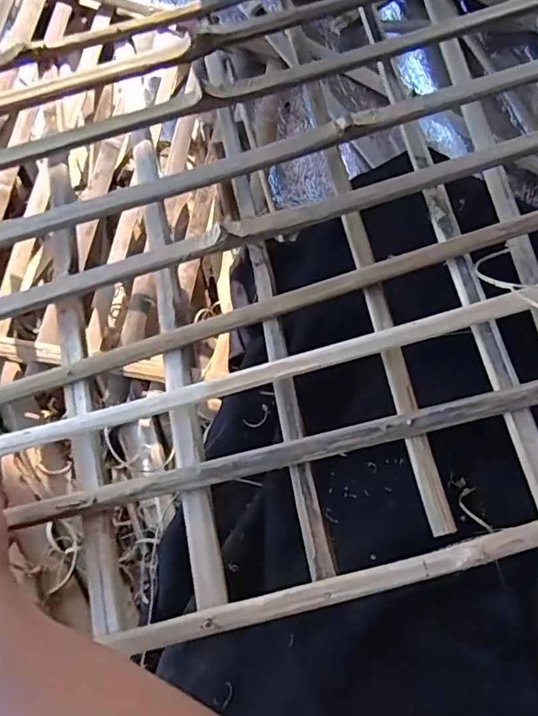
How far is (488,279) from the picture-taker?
333mm

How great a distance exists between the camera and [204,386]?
36.5 cm

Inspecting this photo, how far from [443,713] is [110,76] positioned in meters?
0.55

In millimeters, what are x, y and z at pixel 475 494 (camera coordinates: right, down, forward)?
(184, 116, 427)

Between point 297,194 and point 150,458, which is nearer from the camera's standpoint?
point 150,458

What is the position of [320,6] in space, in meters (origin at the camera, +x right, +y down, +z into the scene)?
(0.048, -0.307, 0.407)

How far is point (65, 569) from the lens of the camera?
1.698 feet

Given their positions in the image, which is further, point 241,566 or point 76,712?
point 241,566

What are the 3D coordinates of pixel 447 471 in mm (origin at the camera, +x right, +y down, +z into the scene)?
(164, 98, 441)

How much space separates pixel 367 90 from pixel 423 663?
640 millimetres

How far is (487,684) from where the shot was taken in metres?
0.35

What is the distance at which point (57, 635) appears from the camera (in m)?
0.30

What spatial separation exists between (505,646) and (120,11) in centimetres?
80.4

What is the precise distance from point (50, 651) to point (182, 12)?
0.51 metres

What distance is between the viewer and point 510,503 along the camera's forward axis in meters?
0.41

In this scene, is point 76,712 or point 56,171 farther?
point 56,171

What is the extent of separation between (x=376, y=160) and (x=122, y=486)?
1.600ft

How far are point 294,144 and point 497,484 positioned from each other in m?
0.34

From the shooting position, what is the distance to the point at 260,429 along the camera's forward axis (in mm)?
486

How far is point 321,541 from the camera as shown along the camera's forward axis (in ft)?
1.13

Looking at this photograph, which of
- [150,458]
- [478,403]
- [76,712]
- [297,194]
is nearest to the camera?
[76,712]

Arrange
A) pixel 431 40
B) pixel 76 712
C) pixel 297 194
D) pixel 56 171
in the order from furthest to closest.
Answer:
pixel 297 194 → pixel 56 171 → pixel 431 40 → pixel 76 712

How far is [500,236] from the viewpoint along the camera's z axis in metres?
0.34
